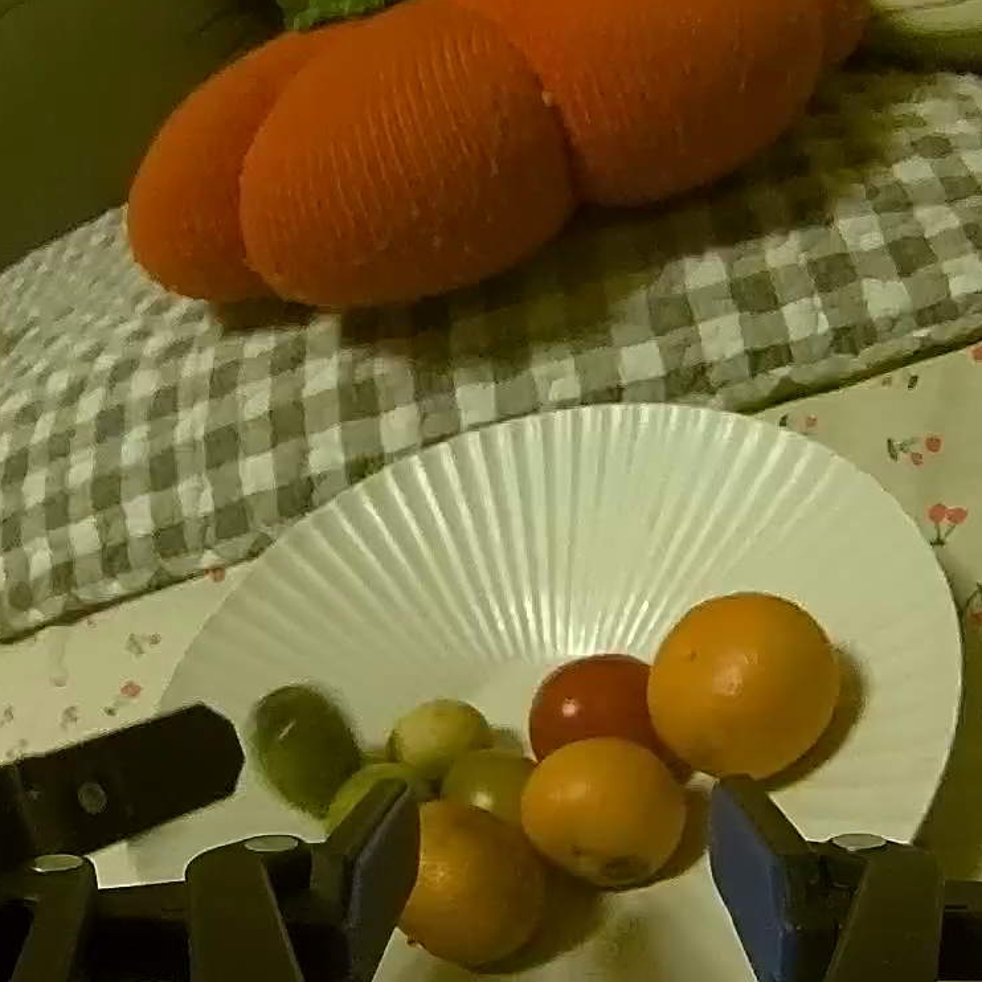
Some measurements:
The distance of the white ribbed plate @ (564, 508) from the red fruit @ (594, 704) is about 8.9 cm.
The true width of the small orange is 3.5 cm.
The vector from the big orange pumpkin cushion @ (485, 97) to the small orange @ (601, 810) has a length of 24.3 cm.
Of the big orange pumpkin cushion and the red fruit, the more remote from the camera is the big orange pumpkin cushion.
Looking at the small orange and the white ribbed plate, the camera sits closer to the small orange.
